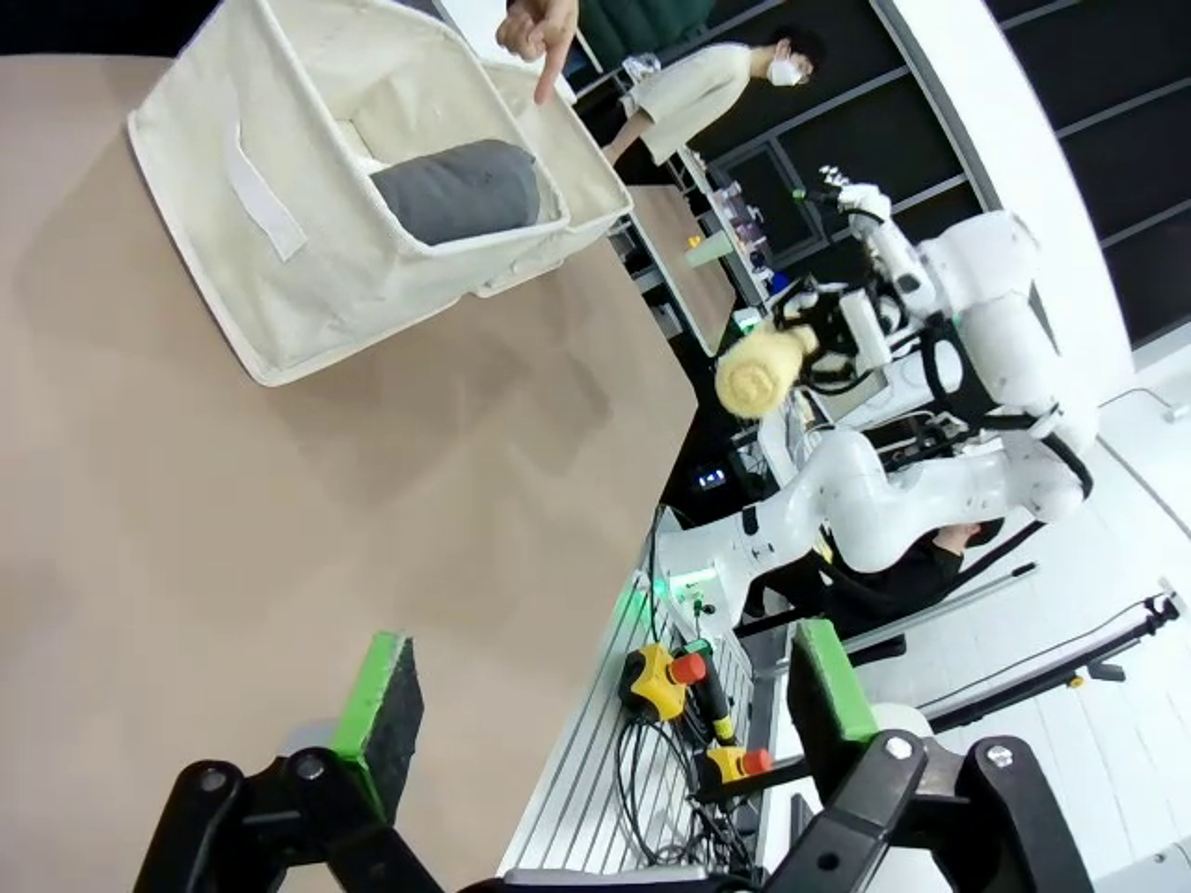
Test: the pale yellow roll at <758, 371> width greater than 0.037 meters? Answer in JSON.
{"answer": true}
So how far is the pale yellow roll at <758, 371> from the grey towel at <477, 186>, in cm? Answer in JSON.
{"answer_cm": 38.7}
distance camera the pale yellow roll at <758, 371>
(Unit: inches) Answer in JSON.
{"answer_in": 27.2}
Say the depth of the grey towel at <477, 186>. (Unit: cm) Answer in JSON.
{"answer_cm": 40.3}
